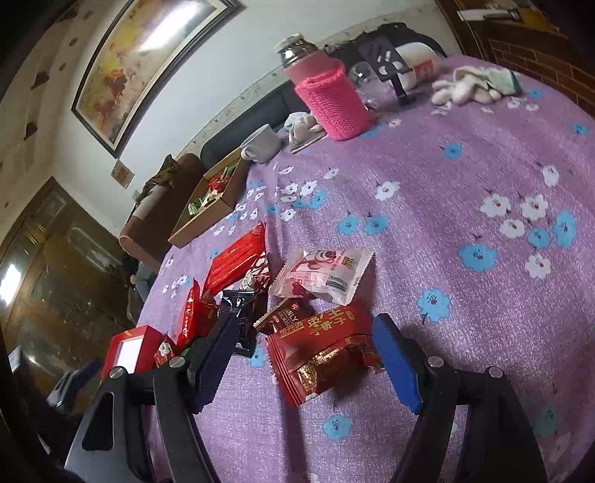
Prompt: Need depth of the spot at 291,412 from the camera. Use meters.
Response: 0.129

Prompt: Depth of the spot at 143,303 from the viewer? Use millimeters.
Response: 1737

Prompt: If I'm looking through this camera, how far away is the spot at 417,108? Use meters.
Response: 0.253

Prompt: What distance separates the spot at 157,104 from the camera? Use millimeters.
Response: 1296

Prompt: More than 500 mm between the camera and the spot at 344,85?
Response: Nope.

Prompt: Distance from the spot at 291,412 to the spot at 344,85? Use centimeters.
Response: 36.7

